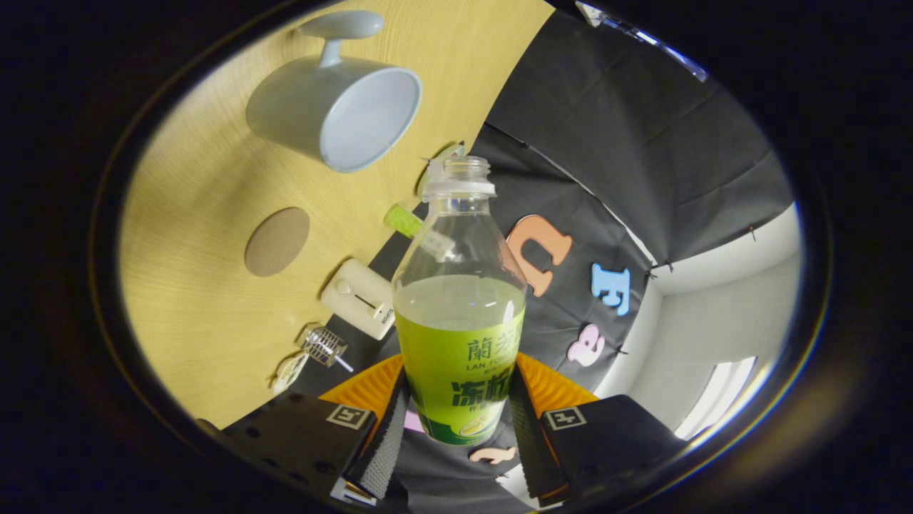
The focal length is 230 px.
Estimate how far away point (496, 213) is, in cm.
83.3
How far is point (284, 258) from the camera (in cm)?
29.1
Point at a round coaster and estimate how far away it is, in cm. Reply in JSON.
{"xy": [278, 240], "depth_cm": 25.4}
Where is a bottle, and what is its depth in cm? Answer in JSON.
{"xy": [460, 315], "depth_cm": 8.3}
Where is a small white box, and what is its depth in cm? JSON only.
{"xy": [359, 298], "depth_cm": 43.0}
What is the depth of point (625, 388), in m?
1.20
